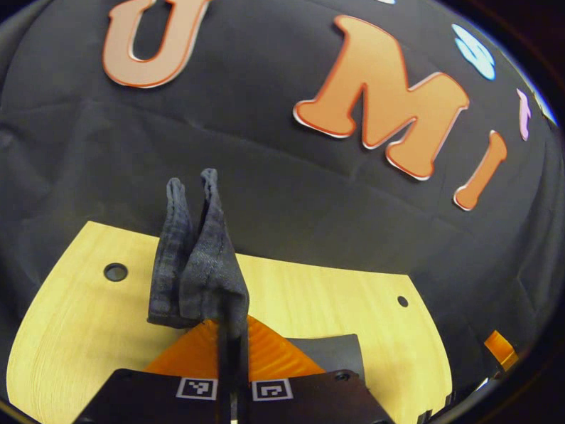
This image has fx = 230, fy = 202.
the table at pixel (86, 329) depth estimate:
0.253 m
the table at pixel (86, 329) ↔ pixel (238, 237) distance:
0.456 m
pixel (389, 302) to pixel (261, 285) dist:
0.470 m
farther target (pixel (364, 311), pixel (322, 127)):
pixel (364, 311)
